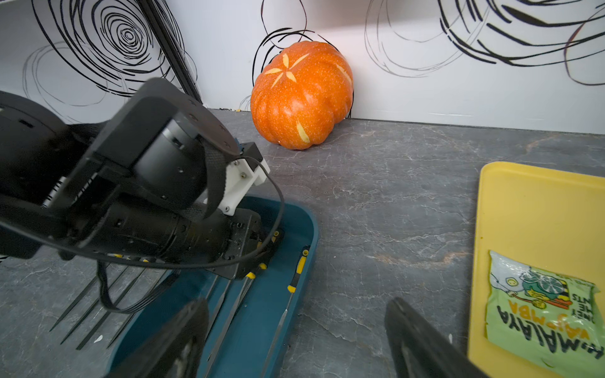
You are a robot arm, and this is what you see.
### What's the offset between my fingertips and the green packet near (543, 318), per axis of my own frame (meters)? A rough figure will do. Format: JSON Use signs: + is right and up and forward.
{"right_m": 0.24, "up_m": -0.11, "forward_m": 0.07}

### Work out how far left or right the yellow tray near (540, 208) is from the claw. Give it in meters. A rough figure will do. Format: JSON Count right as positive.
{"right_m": 0.33}

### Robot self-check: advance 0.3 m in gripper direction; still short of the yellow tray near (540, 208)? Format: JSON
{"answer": false}

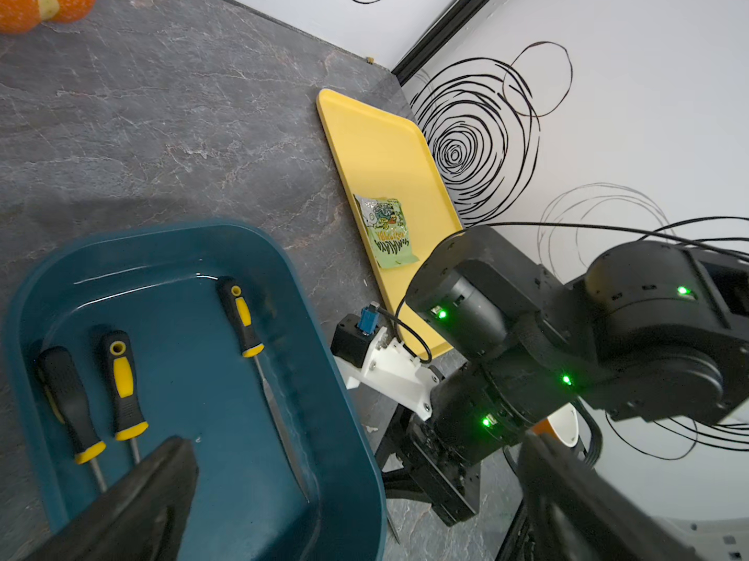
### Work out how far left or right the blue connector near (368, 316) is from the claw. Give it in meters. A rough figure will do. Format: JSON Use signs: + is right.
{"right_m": 0.01}

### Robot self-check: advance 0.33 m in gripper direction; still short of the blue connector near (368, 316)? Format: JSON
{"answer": false}

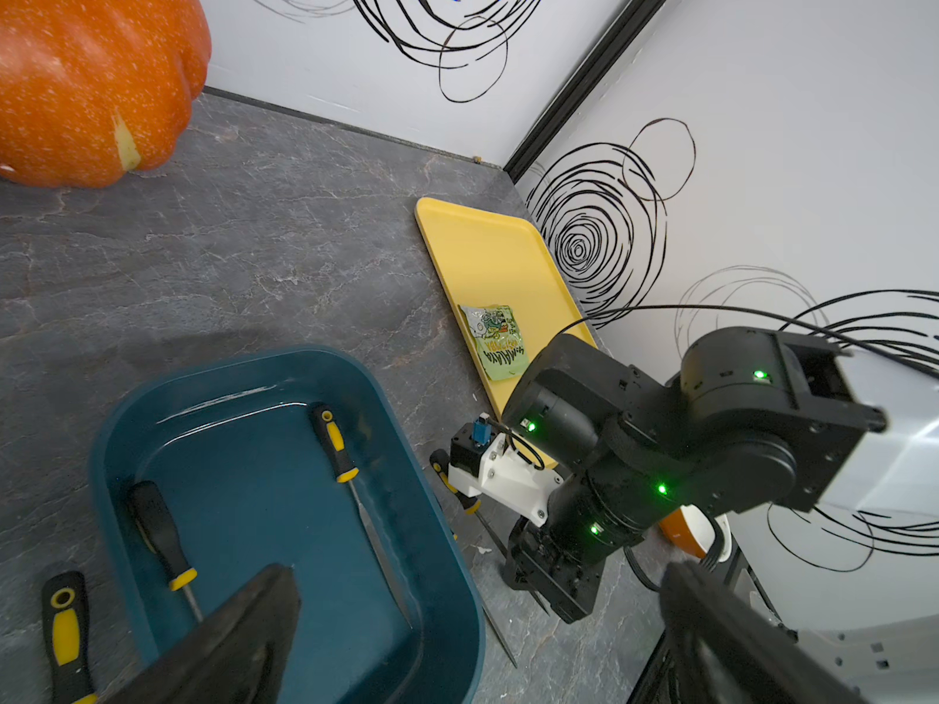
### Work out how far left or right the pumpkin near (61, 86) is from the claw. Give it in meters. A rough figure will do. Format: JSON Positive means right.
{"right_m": -0.24}

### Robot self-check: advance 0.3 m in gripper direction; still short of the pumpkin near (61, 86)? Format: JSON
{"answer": false}

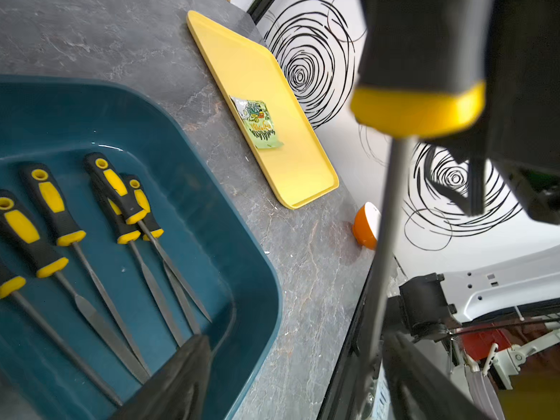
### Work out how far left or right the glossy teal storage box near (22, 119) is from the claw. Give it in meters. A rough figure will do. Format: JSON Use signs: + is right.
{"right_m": -0.19}

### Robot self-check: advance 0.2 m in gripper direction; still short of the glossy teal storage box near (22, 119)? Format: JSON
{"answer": false}

